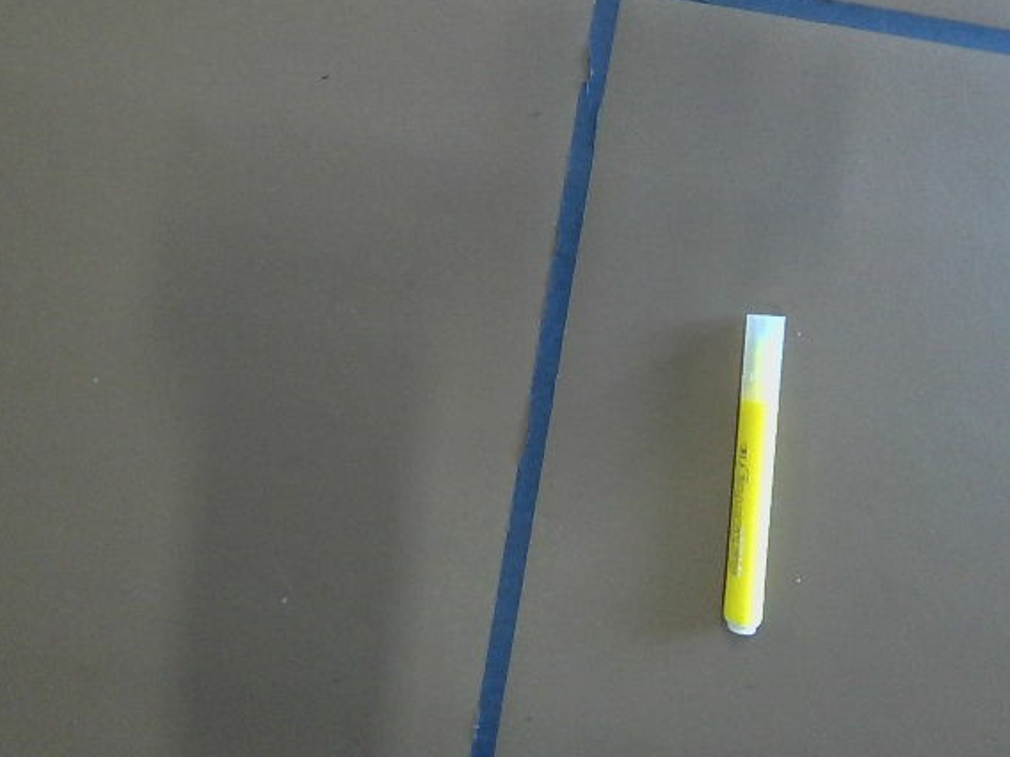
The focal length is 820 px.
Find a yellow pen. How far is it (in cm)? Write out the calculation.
Location: (763, 340)
Edges: (741, 633), (765, 315)
Size in pixels = sqrt((765 - 741)^2 + (633 - 315)^2) = 319 px
Physical size: about 13.3 cm
Depth = focal length * physical size / size in pixels = 820 * 13.3 / 319 = 34.2 cm
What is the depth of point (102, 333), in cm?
34.0
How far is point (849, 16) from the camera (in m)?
0.34
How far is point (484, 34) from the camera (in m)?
0.34
